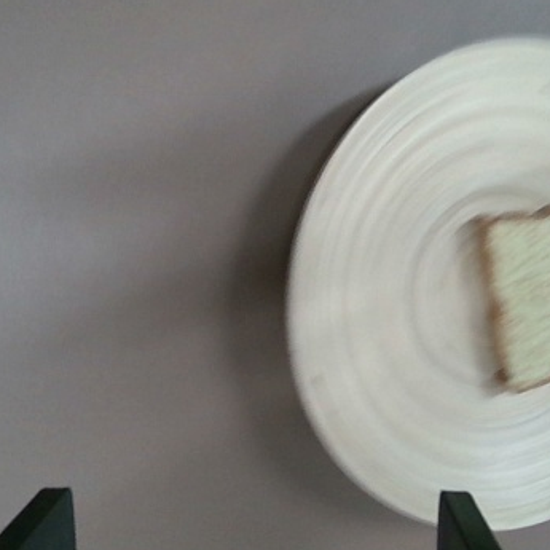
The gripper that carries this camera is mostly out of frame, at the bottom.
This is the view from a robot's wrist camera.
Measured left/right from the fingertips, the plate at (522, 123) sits 15.2 centimetres to the right.
